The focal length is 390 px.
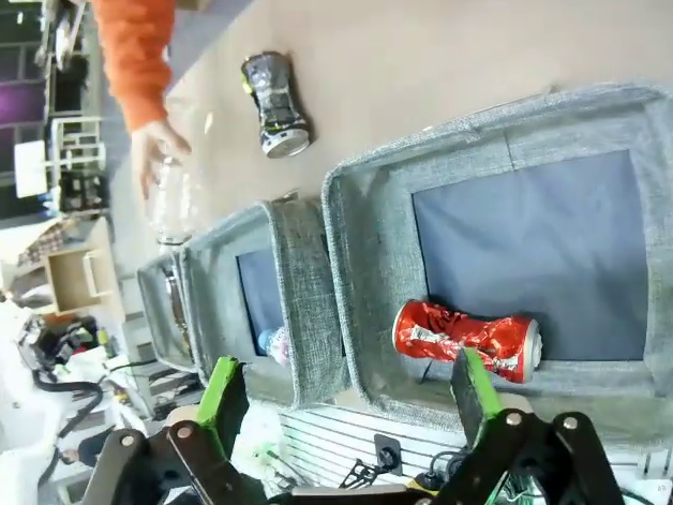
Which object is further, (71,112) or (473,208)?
(71,112)

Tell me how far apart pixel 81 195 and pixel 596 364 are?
4.515 m

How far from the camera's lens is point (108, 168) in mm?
3620

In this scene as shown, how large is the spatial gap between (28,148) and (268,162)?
4685mm

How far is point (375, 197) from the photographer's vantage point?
0.367m

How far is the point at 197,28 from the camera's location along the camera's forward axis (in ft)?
6.806

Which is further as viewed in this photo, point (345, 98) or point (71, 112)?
point (71, 112)

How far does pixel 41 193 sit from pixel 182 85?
167.38 inches

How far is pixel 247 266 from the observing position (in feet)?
1.937

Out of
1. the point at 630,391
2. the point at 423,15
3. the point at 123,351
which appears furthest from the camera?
the point at 123,351

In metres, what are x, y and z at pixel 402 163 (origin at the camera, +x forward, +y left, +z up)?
(0.346, -0.060, 0.081)

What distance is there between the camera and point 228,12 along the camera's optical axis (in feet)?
5.990

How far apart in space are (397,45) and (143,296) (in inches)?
29.88

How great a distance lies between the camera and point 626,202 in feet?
0.737

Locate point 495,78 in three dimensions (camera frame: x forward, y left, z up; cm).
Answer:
(28.6, -13.3, 14.6)

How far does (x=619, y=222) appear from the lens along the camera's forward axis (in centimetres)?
23.1

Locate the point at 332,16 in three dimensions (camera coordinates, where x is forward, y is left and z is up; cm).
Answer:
(39.3, 0.5, 27.2)

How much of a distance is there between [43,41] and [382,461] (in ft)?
18.723

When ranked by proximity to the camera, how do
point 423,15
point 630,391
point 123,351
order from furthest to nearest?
point 123,351, point 423,15, point 630,391

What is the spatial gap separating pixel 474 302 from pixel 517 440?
0.819 feet

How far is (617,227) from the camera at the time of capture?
233mm

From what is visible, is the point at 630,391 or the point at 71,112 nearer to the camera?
the point at 630,391

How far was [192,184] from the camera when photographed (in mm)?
694
